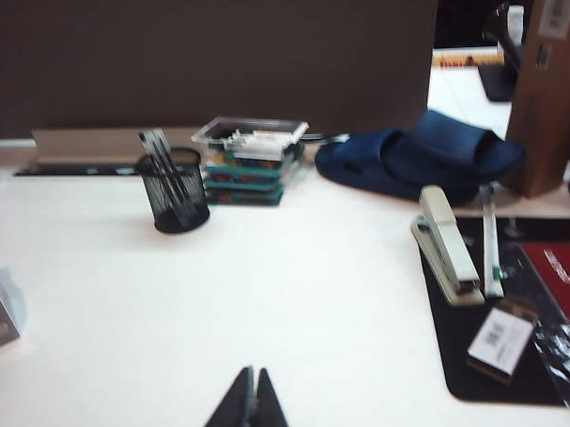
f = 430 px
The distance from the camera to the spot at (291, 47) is 74.4 centimetres.
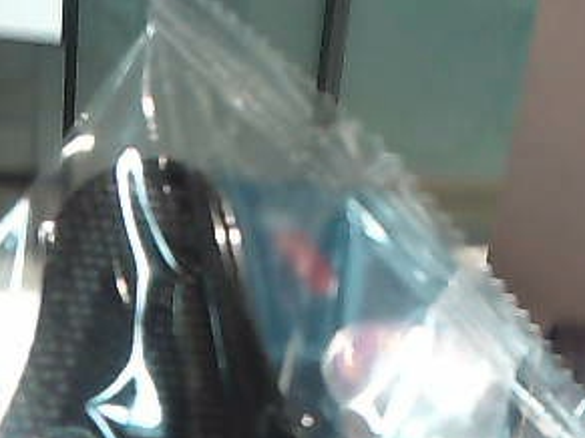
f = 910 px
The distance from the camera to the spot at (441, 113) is 319.3 centimetres.
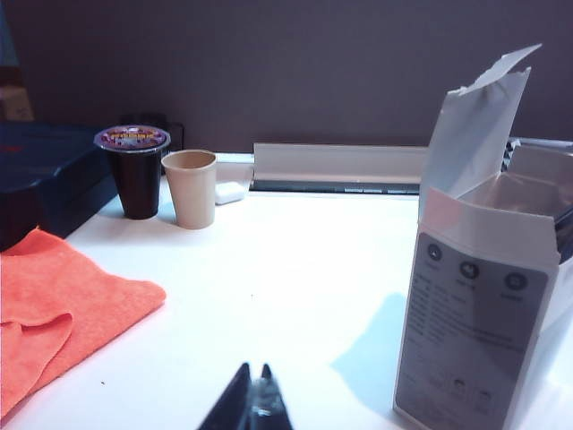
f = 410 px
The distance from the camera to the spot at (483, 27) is 67.2 centimetres.
